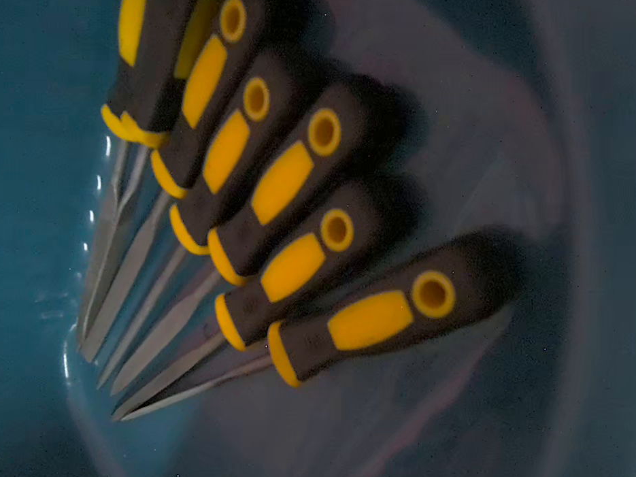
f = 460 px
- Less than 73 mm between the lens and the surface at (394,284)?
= nope
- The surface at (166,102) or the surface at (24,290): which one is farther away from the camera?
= surface at (24,290)
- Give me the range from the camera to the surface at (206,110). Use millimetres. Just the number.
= 125
